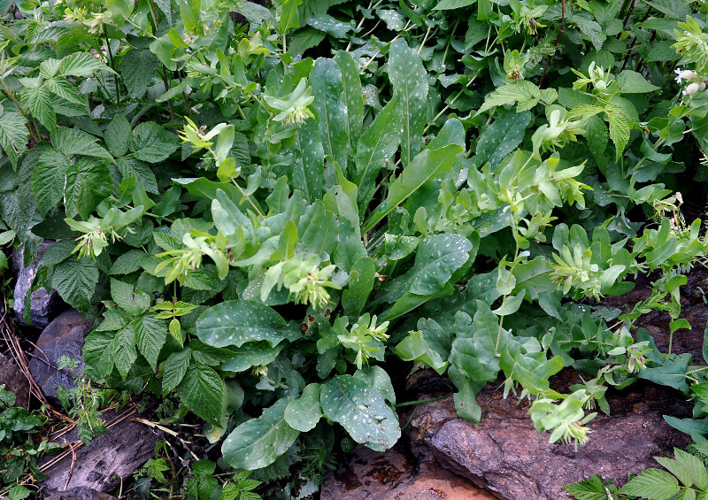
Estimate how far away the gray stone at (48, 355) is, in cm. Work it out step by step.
Opposite edges: (82, 314), (39, 387)
Real size ~ 11.1 cm
Apparent size = sqrt((82 - 39)**2 + (387 - 314)**2) = 85 px
Focal length ~ 740 px
Depth = focal length * real size / apparent size = 740 * 11.1 / 85 = 96.6 cm
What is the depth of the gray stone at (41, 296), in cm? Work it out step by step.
Opposite edges: (23, 250), (36, 328)
Real size ~ 10.8 cm
Apparent size = sqrt((36 - 23)**2 + (328 - 250)**2) = 79 px
Depth = focal length * real size / apparent size = 740 * 10.8 / 79 = 101.2 cm
